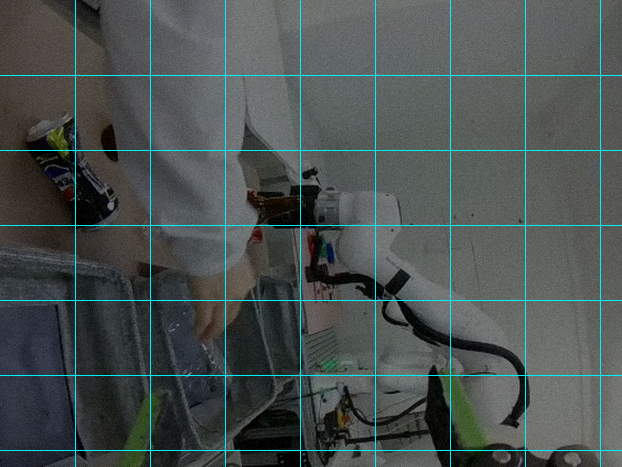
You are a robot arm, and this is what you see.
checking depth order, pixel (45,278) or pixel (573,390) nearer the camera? Pixel (45,278).
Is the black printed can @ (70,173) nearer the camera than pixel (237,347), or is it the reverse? The black printed can @ (70,173).
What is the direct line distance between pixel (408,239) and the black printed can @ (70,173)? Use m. Around 3.350 metres.
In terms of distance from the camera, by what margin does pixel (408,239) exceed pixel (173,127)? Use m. Around 3.280 metres.
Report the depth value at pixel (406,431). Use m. Around 2.416 metres.
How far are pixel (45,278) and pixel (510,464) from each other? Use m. Around 0.452 metres.
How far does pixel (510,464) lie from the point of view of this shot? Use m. Around 0.085 metres.
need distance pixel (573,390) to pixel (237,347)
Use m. Around 3.460 metres.
